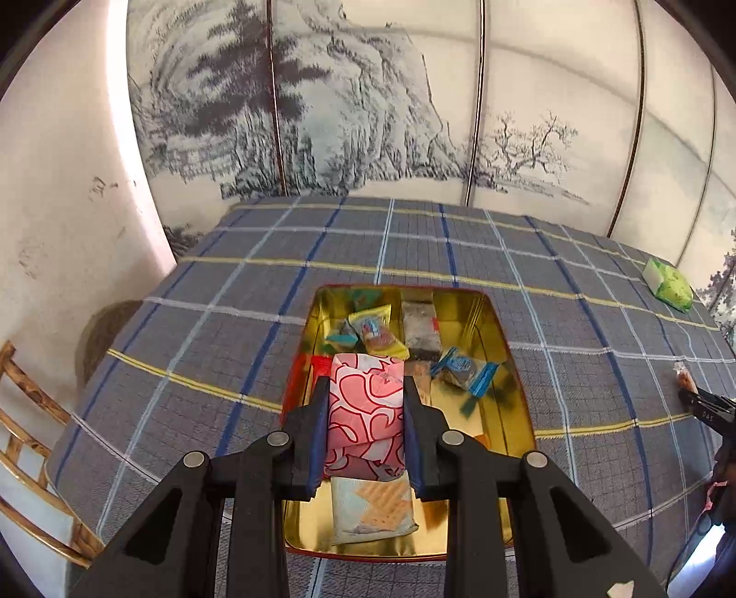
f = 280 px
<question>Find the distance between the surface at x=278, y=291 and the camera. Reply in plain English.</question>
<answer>The camera is 13.9 inches from the surface at x=278, y=291.</answer>
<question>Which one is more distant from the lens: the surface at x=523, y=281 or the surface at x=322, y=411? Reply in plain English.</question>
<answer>Looks like the surface at x=523, y=281.</answer>
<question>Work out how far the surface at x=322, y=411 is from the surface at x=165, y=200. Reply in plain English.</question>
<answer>It comes to 38.3 inches.</answer>
